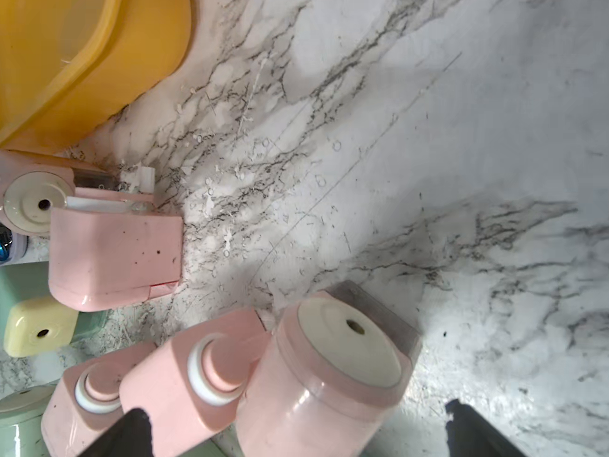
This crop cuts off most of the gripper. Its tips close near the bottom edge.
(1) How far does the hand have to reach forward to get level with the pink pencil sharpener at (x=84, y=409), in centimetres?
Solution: 8.7 cm
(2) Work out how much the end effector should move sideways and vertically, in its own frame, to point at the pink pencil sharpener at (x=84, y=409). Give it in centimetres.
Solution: Left 15.2 cm, then down 10.4 cm
